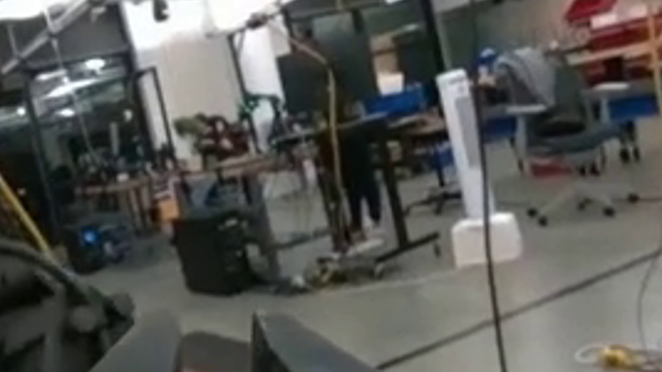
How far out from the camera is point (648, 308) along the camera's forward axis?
3.489m

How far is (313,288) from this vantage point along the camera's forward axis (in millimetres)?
4642

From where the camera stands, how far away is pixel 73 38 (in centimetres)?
553.4

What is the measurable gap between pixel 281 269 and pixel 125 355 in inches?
186.03

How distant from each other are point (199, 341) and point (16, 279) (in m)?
3.532

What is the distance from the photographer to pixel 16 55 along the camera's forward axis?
535.7cm

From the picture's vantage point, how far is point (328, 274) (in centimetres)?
465.5

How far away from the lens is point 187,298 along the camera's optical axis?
4770mm

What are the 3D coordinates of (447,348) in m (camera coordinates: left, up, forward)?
(-0.442, -0.650, 3.380)

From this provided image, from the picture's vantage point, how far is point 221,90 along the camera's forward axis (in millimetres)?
5769

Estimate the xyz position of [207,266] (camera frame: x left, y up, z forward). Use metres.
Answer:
(0.752, -0.487, 4.815)

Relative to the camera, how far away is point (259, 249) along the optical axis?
189.08 inches

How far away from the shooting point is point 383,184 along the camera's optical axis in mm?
4906

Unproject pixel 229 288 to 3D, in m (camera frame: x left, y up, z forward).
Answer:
(0.609, -0.610, 4.749)
